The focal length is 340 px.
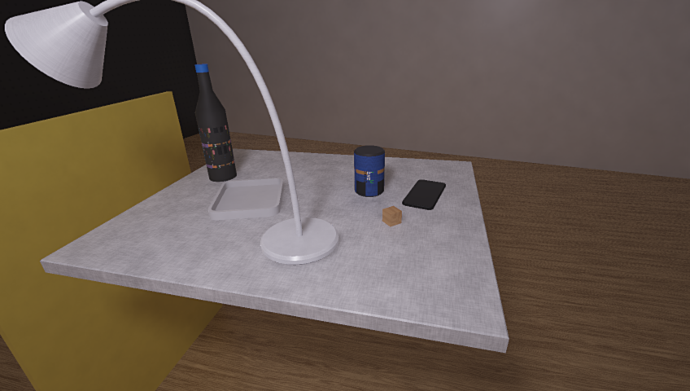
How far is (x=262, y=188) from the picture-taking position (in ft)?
2.94

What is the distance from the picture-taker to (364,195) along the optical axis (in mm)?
834

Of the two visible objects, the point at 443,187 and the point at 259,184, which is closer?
the point at 443,187

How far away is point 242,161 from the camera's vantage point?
109.8cm

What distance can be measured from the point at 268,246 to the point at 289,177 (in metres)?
0.13

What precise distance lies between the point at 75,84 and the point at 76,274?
1.113 feet

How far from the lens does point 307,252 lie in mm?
602

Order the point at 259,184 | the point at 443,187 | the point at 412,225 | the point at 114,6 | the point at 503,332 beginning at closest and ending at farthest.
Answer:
the point at 503,332, the point at 114,6, the point at 412,225, the point at 443,187, the point at 259,184

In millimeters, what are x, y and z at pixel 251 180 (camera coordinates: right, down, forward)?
(-245, -40, 906)

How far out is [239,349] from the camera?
4.570ft

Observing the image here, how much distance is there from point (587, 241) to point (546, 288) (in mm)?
592

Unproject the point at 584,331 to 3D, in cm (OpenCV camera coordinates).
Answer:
(99.3, 56.1, 142.7)

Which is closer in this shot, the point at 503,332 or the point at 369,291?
the point at 503,332

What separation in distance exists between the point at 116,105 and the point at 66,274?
0.57 meters

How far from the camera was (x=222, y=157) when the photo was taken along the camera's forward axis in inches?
36.54

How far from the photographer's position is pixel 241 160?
1.10m

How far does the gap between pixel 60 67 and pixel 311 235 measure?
45.9 cm

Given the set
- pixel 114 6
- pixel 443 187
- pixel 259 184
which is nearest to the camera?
pixel 114 6

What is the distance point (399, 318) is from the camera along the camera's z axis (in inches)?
19.01

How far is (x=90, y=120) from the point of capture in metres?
0.93

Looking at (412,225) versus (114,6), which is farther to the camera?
(412,225)

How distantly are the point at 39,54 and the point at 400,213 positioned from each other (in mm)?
629

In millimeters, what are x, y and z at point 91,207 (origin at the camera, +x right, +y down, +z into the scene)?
(-700, 33, 951)
